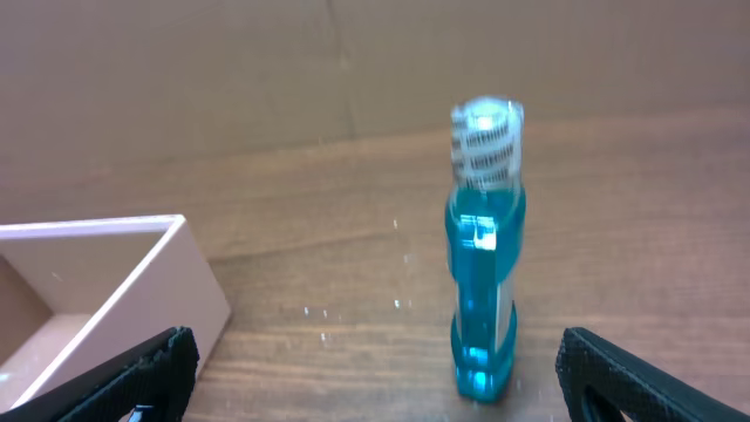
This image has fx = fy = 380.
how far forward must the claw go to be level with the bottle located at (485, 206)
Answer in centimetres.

8.5 centimeters

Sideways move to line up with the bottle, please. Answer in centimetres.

right 5.1 centimeters

